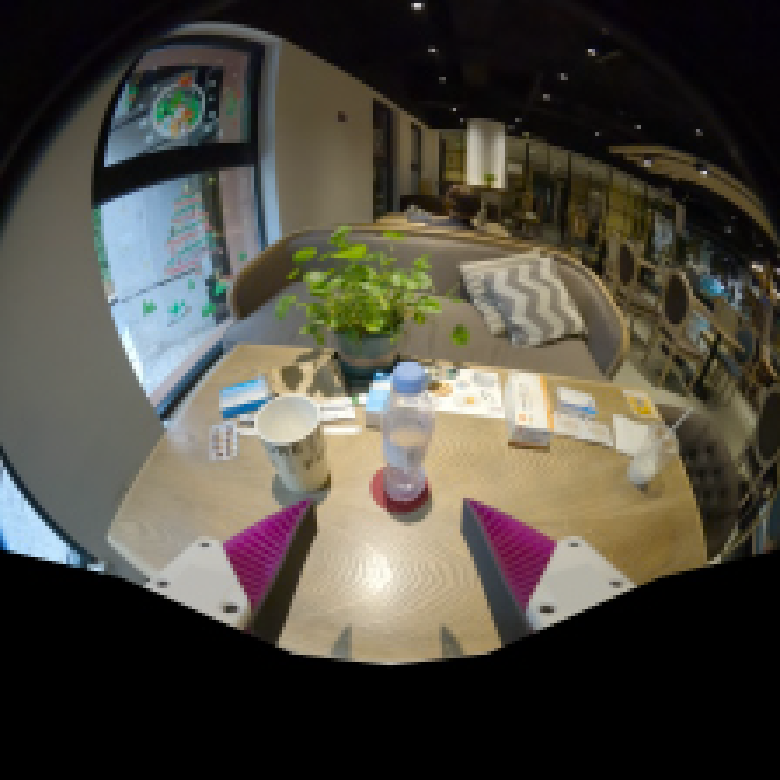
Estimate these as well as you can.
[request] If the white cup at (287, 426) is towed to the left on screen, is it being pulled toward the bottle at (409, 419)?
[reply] no
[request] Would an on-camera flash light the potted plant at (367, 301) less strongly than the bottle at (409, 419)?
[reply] yes
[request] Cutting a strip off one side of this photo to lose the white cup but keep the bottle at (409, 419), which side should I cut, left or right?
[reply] left
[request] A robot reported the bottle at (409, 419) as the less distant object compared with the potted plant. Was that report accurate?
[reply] yes
